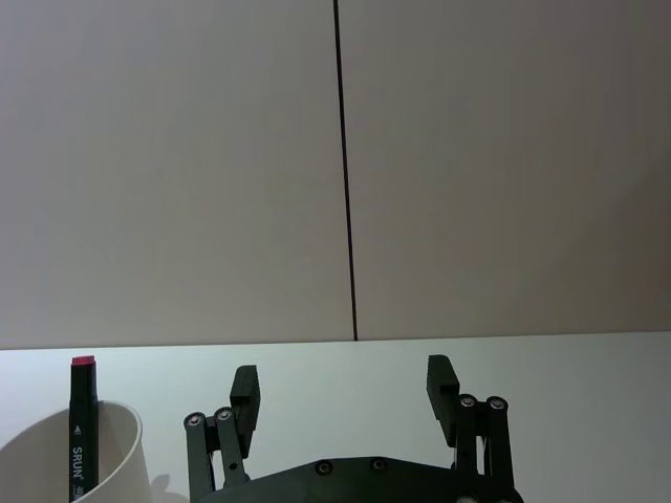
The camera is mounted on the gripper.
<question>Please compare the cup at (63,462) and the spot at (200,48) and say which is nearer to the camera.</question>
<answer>The cup at (63,462).</answer>
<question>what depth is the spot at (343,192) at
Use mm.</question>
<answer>463 millimetres.</answer>
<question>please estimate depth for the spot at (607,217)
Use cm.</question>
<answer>45.4 centimetres.</answer>
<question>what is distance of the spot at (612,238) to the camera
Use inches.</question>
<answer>18.2 inches.</answer>
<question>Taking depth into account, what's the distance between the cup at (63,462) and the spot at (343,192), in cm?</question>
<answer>34.2 centimetres.</answer>
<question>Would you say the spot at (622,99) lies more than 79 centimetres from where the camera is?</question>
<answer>No.</answer>
